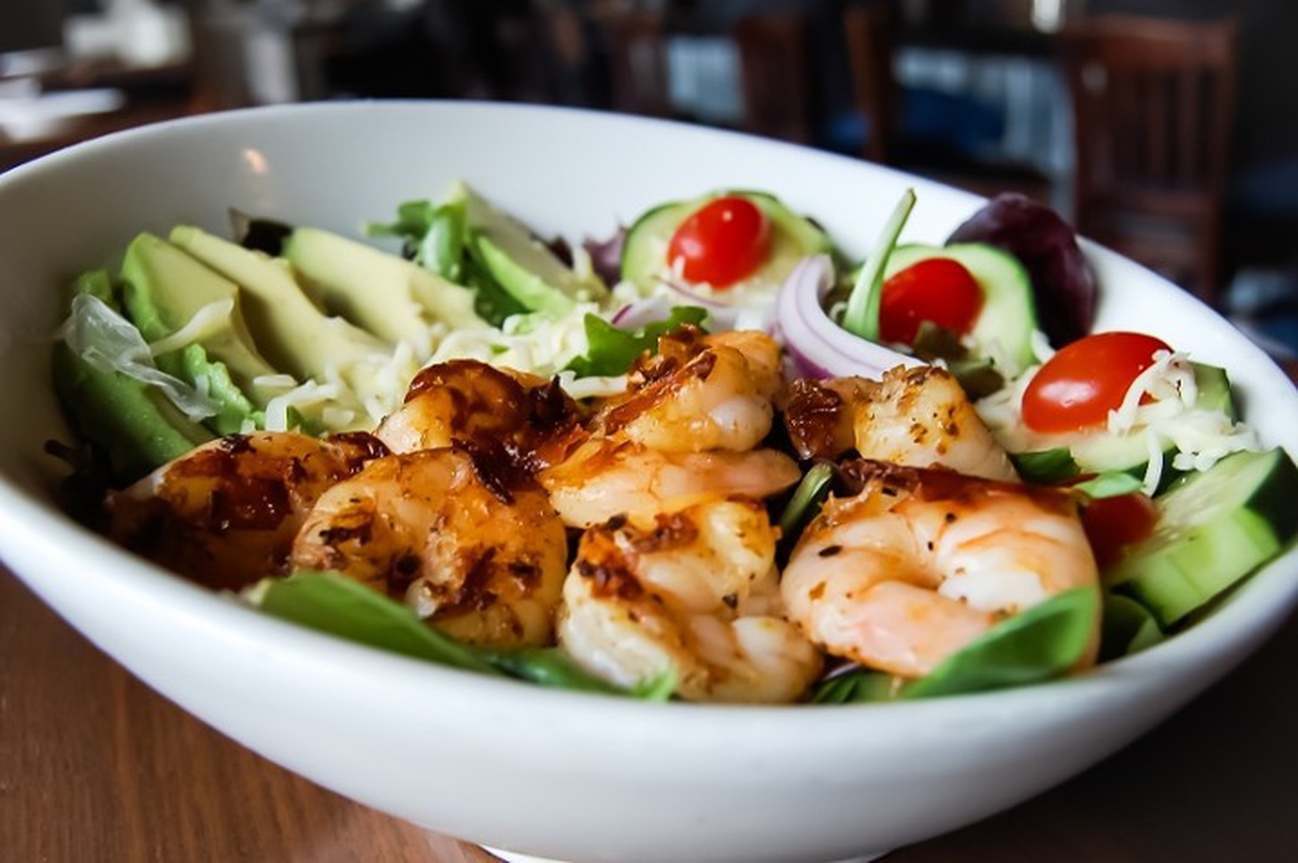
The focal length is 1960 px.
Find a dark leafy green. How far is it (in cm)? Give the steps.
Location: (1041, 260)
Edges: (992, 199), (1091, 327)
Span in the image = √((1091 − 992)² + (327 − 199)²) = 162 px
Real span ≈ 3.6 cm
Distance from the camera = focal length × real span / span in the image = 1960 × 3.6 / 162 = 43.6 cm
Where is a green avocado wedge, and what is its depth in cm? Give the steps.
Location: (119, 406)
Edges: (74, 287), (157, 465)
Span in the image = √((157 − 74)² + (465 − 287)²) = 196 px
Real span ≈ 3.8 cm
Distance from the camera = focal length × real span / span in the image = 1960 × 3.8 / 196 = 38.0 cm
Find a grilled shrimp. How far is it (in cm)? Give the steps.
Location: (929, 564)
Edges: (785, 597), (1080, 528)
Span in the image = √((1080 − 785)² + (597 − 528)²) = 303 px
Real span ≈ 4.7 cm
Distance from the camera = focal length × real span / span in the image = 1960 × 4.7 / 303 = 30.4 cm
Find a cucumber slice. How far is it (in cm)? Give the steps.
Location: (1127, 444)
Edges: (1024, 478), (1232, 397)
Span in the image = √((1232 − 1024)² + (478 − 397)²) = 223 px
Real span ≈ 4.2 cm
Distance from the camera = focal length × real span / span in the image = 1960 × 4.2 / 223 = 36.9 cm
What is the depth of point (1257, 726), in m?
0.330
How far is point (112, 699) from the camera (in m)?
0.344
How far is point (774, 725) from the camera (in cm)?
26.2
